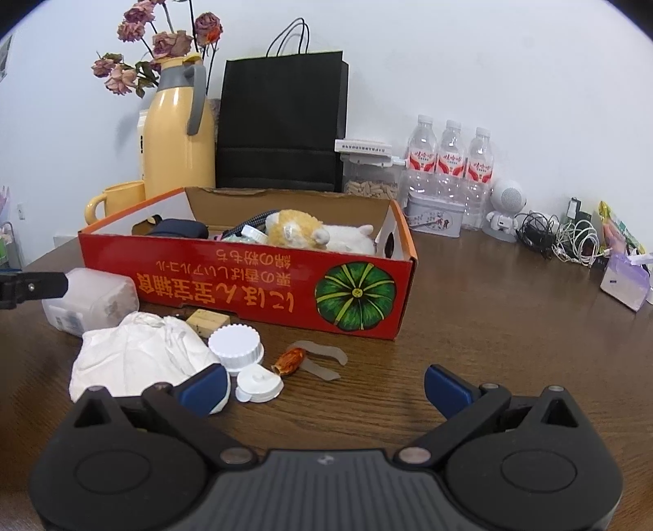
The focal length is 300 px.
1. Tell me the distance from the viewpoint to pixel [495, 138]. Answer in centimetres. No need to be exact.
The camera is 53 centimetres from pixel [495, 138].
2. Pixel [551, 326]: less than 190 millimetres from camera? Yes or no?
No.
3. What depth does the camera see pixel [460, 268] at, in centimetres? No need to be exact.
The depth is 39 centimetres.
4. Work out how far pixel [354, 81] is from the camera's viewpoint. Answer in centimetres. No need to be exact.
Roughly 53 centimetres from the viewpoint.
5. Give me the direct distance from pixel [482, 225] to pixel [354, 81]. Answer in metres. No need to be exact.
Roughly 0.42 metres.
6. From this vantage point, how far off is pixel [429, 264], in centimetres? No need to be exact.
Somewhere near 39 centimetres.
